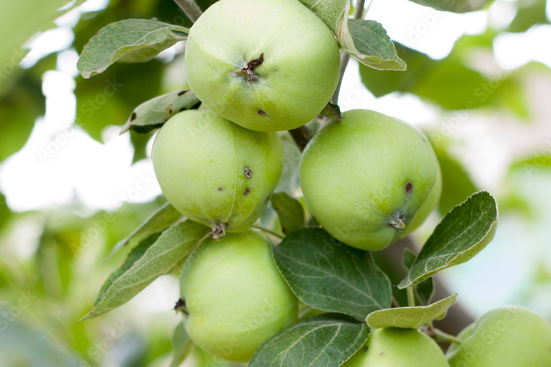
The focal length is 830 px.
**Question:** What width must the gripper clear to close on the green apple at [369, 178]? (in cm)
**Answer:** approx. 6.2 centimetres

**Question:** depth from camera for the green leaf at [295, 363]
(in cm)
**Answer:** approx. 36.3 centimetres

